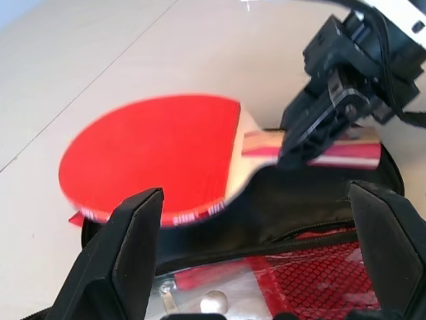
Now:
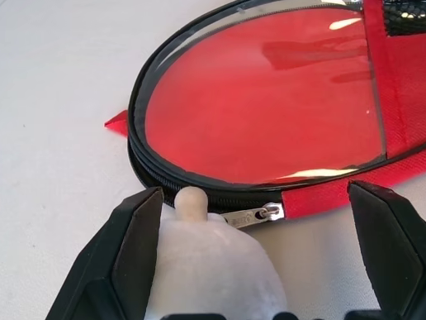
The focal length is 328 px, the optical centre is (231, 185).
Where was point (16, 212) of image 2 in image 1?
hidden
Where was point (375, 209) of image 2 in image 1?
on the gripper
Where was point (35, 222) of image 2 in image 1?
hidden
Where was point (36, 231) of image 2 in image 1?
hidden
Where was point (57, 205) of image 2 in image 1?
hidden
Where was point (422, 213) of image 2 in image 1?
out of view
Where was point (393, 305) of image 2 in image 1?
on the gripper
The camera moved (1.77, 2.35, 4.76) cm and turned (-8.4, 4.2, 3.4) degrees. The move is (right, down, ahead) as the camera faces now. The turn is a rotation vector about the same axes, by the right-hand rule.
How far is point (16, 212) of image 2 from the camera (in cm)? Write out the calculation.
In image 1: hidden, so can't triangulate
Depth by eye ≈ 21.1 cm
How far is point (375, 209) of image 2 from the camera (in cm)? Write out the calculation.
In image 1: it moves with the camera, so can't triangulate
Depth by eye ≈ 9.9 cm
